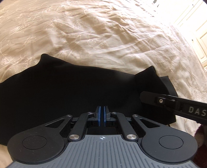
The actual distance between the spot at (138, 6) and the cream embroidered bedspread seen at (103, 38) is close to 502 millimeters.
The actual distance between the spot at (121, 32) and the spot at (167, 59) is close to 203 millimeters.
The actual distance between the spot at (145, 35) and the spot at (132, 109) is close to 302 millimeters.
